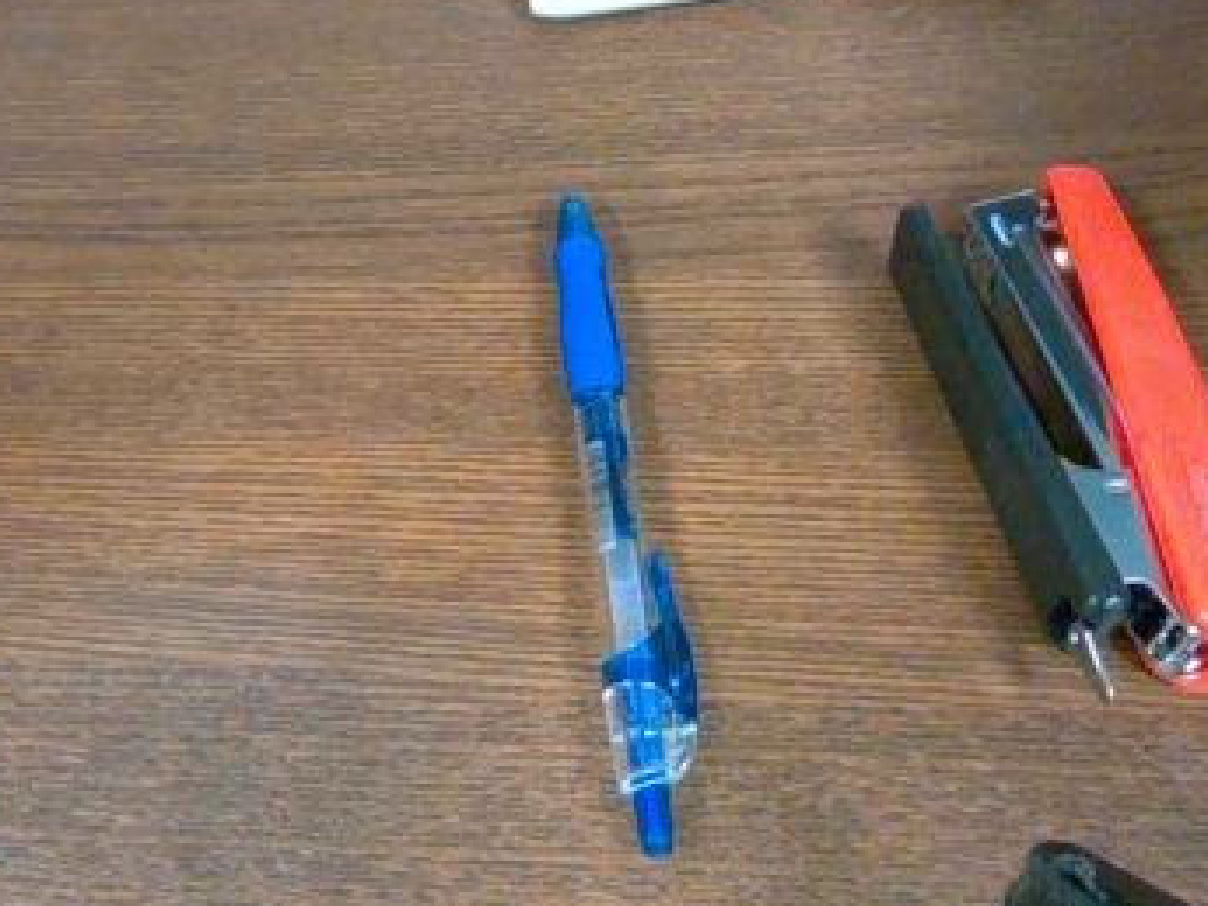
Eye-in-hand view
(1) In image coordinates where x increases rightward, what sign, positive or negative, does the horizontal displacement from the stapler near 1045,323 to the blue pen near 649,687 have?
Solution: negative
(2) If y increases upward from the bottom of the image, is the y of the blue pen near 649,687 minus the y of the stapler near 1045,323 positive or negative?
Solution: negative
